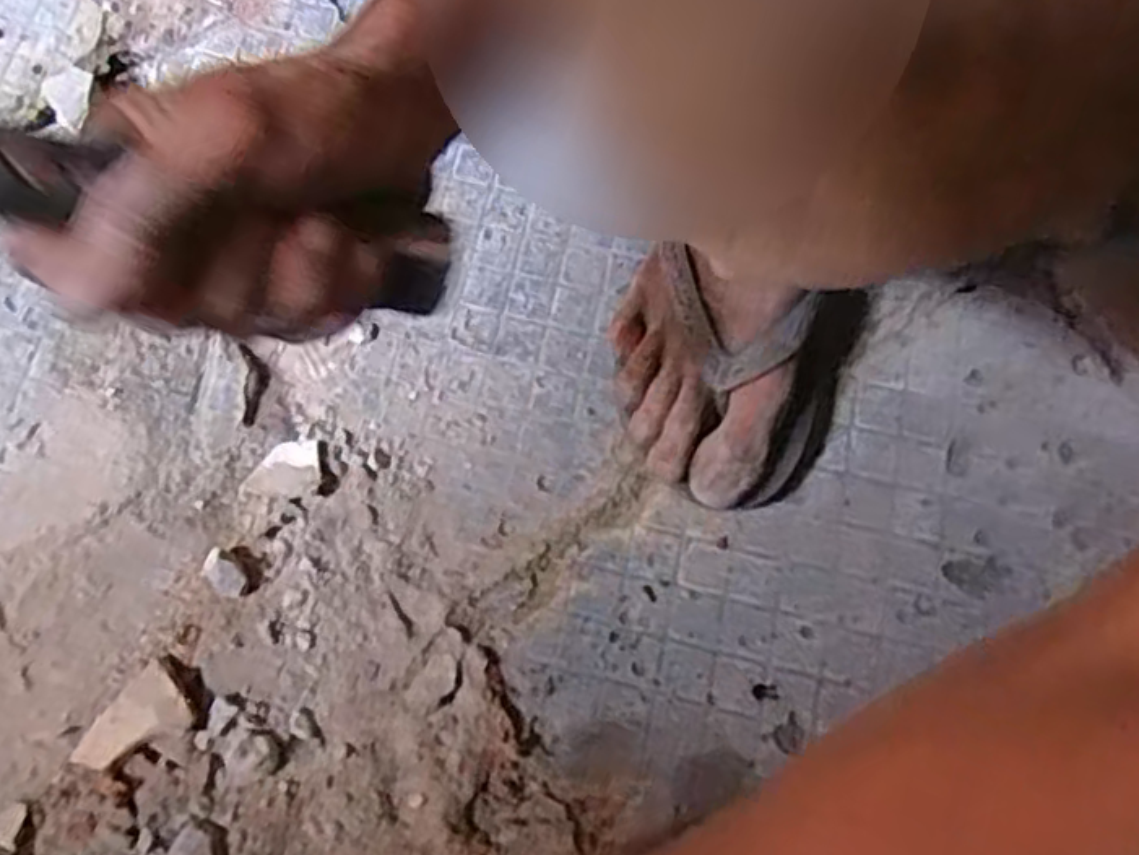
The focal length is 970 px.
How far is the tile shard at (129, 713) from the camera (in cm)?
47.4
